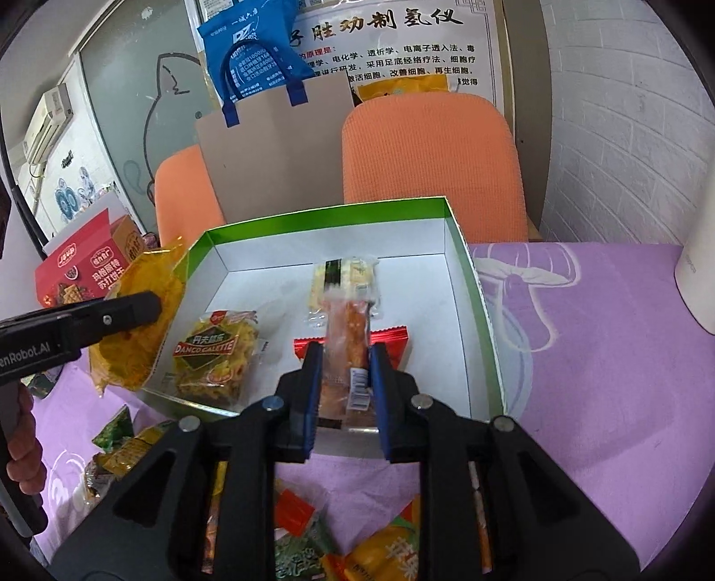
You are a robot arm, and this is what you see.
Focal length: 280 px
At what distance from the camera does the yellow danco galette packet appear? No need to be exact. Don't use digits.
Twenty centimetres.
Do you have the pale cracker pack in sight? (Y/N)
Y.
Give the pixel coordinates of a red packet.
<393, 338>
